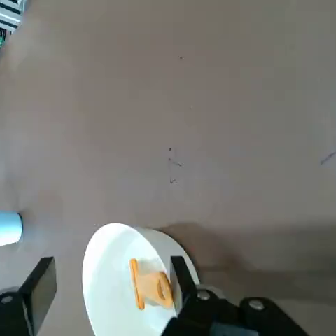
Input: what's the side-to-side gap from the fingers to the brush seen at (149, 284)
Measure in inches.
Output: Close to 1.0 in right.
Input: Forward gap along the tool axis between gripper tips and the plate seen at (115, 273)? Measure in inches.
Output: That'd be 4.2 in.
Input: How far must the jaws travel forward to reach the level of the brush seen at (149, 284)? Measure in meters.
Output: Approx. 0.067 m.
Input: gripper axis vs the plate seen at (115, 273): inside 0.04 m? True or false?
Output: false
